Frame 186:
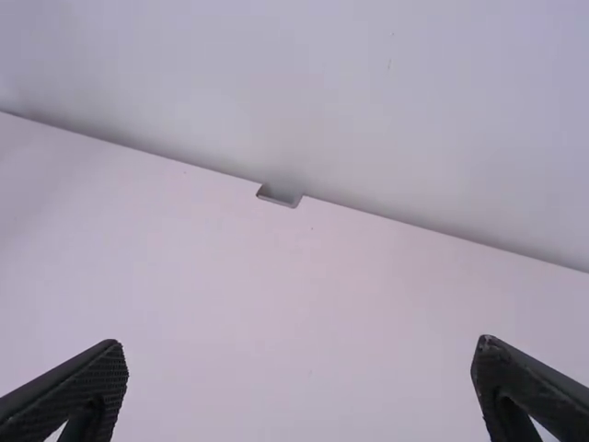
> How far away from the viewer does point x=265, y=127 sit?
About 0.504 m.
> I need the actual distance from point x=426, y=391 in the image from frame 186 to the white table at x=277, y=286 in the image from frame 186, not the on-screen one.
About 0.189 m.
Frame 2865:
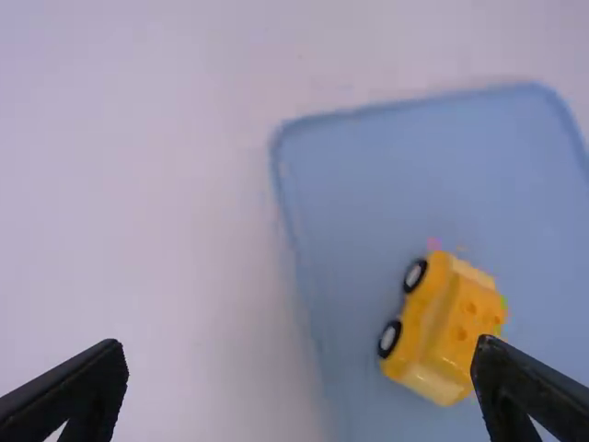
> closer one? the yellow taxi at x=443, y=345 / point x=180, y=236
The yellow taxi at x=443, y=345.
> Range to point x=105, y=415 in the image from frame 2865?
About 0.085 m.
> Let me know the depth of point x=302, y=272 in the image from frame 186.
About 0.438 m.
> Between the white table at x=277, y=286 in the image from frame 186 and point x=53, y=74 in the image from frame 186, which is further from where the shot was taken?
Point x=53, y=74 in the image from frame 186.
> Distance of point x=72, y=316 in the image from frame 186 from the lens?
About 0.391 m.
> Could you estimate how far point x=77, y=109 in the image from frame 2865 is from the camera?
About 0.275 m.
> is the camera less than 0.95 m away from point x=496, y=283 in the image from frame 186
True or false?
True.
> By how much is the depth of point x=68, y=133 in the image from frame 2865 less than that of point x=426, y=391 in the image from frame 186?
0.075 m.
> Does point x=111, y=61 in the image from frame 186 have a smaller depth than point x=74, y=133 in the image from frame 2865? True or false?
False.
